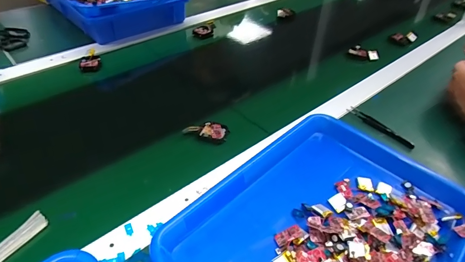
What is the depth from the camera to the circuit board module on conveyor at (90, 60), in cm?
64.0
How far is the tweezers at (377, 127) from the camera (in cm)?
54.8
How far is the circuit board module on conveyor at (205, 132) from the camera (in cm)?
51.0
